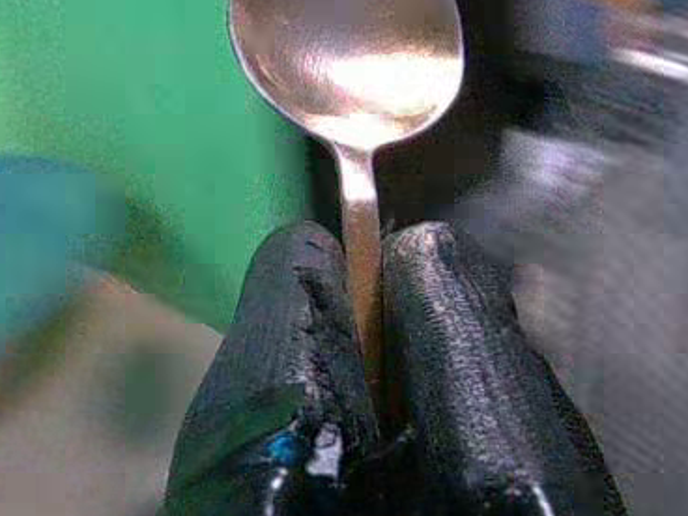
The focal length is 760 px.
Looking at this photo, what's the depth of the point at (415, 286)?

3 inches.

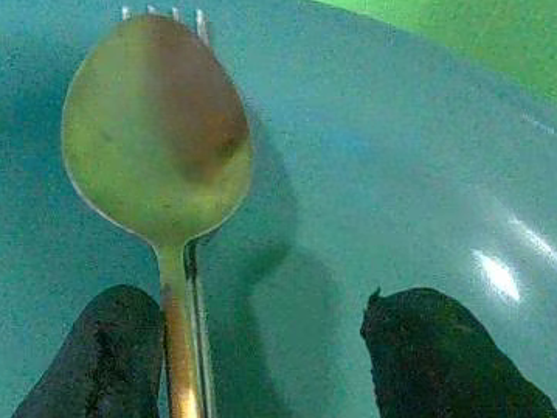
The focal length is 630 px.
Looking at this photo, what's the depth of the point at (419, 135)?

6 inches.

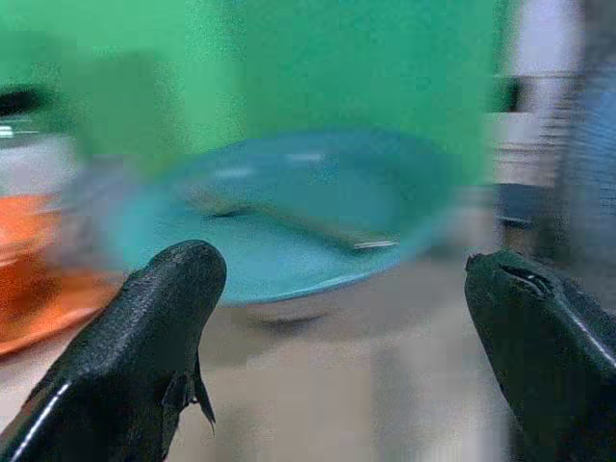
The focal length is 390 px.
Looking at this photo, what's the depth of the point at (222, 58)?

14 inches.

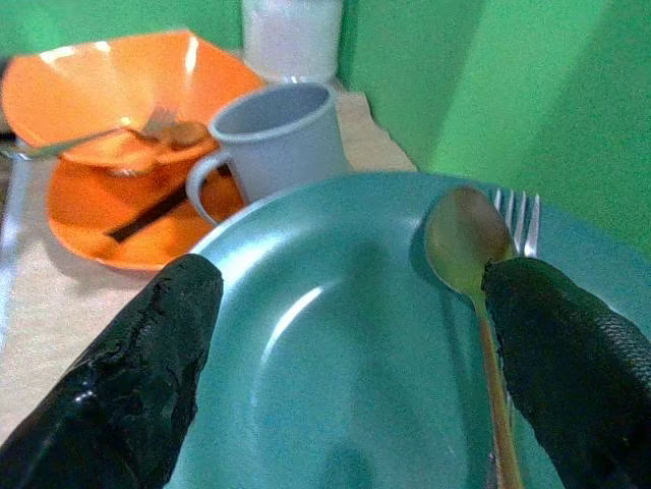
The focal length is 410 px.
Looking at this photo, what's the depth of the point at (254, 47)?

14 inches.

